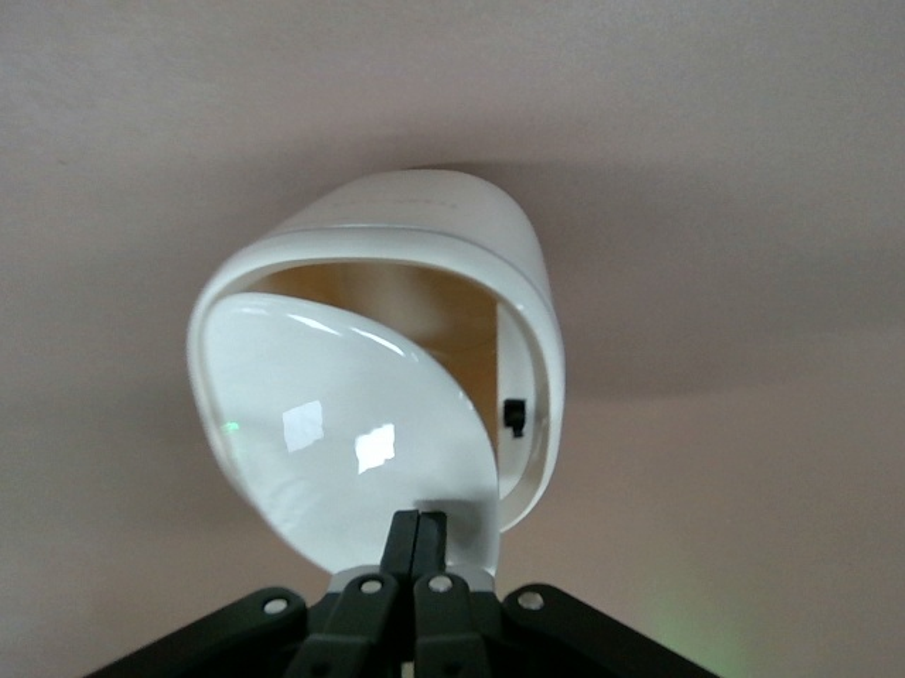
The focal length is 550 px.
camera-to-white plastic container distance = 16 cm
